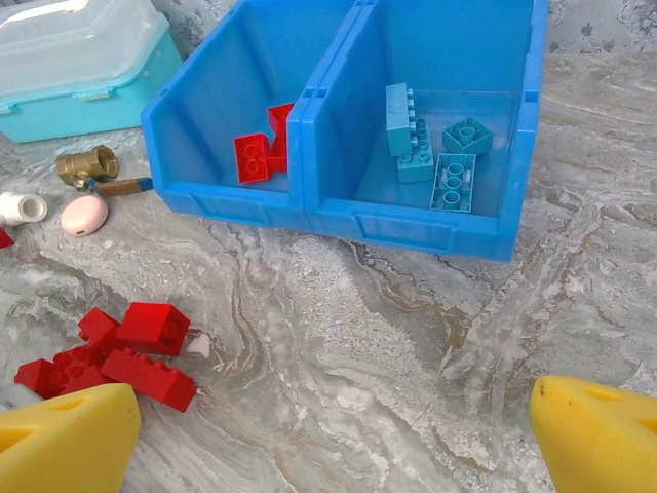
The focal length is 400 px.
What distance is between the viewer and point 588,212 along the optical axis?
1.044ft

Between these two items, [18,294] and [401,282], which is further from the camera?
[18,294]

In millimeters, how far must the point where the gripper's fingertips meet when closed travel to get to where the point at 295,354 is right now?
216

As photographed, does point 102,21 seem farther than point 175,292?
Yes

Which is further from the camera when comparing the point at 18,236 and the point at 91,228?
the point at 18,236

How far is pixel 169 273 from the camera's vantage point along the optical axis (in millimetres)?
377

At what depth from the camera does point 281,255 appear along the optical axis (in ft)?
1.184

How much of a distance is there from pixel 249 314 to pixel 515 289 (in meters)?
0.208

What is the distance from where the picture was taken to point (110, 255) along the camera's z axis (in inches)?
16.08

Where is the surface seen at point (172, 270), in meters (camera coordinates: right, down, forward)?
(-0.149, 0.022, 0.379)

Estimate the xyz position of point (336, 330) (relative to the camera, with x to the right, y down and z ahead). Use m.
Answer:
(0.005, 0.064, 0.307)

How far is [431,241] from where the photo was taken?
0.295m

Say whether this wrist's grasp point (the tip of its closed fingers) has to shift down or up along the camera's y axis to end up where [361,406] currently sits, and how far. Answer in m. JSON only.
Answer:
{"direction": "down", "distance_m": 0.072}

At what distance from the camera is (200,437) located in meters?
0.282

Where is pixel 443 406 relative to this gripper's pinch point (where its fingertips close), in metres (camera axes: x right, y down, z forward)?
(0.073, 0.068, 0.166)

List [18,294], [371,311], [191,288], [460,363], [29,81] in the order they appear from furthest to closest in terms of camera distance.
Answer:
[29,81] > [18,294] > [191,288] > [371,311] > [460,363]

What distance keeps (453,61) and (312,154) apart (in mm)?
218

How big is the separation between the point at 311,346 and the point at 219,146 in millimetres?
237

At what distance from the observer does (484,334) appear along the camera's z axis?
0.921 ft

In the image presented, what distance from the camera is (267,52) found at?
1.517 feet

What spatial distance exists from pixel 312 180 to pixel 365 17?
0.164 meters

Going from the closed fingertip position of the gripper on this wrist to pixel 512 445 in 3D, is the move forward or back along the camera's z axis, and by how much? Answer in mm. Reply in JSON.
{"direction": "forward", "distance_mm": 145}

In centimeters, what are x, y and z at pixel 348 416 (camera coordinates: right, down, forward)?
(1.2, 11.4, 26.9)

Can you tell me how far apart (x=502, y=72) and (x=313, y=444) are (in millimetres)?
380

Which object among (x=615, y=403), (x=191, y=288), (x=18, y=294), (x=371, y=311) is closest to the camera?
(x=615, y=403)

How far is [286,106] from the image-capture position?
0.407 metres

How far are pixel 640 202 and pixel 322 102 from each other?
0.260 meters
